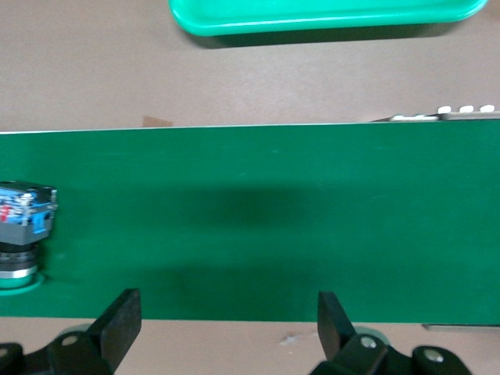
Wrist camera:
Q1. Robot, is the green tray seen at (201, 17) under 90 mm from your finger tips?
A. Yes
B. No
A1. B.

